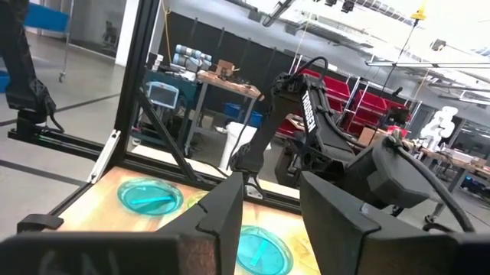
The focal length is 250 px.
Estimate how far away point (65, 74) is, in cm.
416.2
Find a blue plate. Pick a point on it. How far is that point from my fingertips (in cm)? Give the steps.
Where the fingertips would meet: at (270, 181), depth ≈ 10.9 cm
Blue plate: at (148, 195), depth ≈ 61.0 cm
Ahead = object depth - fingertip depth = 61.0 - 10.9 = 50.1 cm
Right of the fingertips ≈ -25.0 cm
Down from the fingertips ≈ 12.2 cm
Distance = sqrt(ahead^2 + right^2 + down^2) = sqrt(50.1^2 + (-25.0)^2 + 12.2^2) = 57.3 cm
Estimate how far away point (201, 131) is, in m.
2.934
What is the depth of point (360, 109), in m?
4.390
